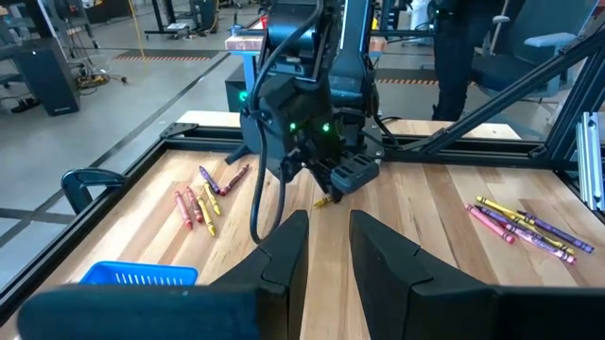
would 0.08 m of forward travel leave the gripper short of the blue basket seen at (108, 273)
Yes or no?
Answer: yes
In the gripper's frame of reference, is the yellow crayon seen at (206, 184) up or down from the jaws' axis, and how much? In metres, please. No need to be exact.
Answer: down 0.14
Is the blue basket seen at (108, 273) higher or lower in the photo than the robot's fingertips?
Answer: lower
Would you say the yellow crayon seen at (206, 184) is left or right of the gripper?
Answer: left
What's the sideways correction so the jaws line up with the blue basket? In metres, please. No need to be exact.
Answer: left 0.22
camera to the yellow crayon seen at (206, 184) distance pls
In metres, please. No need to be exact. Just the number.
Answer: 0.51
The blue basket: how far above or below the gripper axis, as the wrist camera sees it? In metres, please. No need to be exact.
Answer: down 0.15
